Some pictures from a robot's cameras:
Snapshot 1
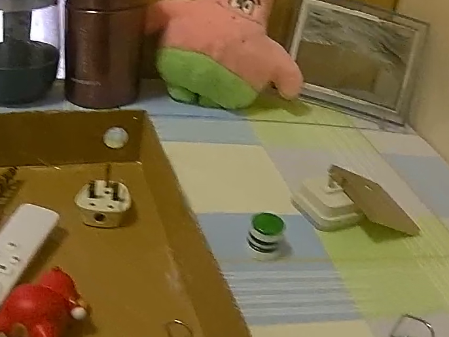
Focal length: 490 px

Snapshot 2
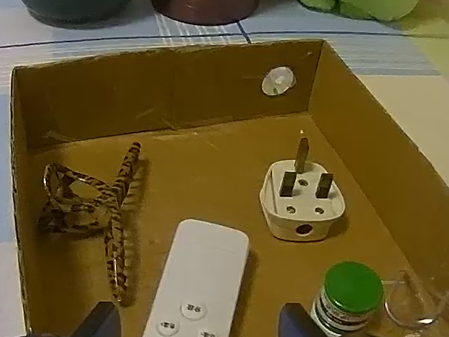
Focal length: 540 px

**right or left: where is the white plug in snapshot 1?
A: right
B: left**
B

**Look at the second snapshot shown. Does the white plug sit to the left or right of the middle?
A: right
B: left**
A

